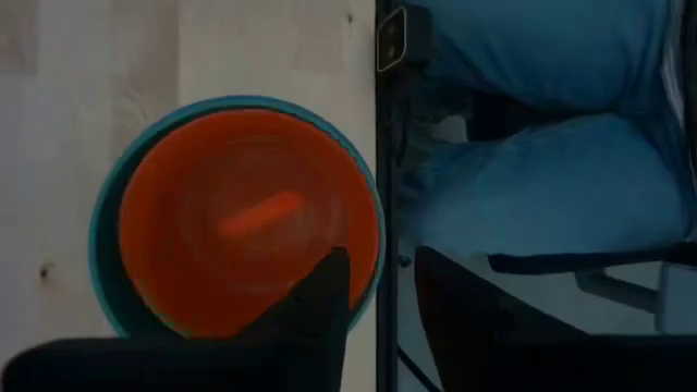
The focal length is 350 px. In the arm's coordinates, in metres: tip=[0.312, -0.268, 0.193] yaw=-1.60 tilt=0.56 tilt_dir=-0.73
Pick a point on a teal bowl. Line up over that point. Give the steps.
Teal bowl: at (104, 207)
Going straight down, the gripper lands at: (277, 237)
Error right in the image ≈ -0.100 m
Error up in the image ≈ 0.020 m
Image right, in the arm's axes = (cos(yaw), sin(yaw)) = (cos(-1.60), sin(-1.60)) = (-0.029, -1.000)
Image up, in the arm's axes = (-sin(yaw), cos(yaw)) = (1.000, -0.029)
Move = error right * image right + error up * image up = -0.100 * (-0.029, -1.000) + 0.020 * (1.000, -0.029) = (0.023, 0.099) m
Target = tip + move = (0.312, -0.268) + (0.023, 0.099) = (0.335, -0.169) m
Length of the move = sqrt(0.023^2 + 0.099^2) = 0.102 m
Lined up to begin with (within 0.02 m)? 0.102 >= 0.02, so no
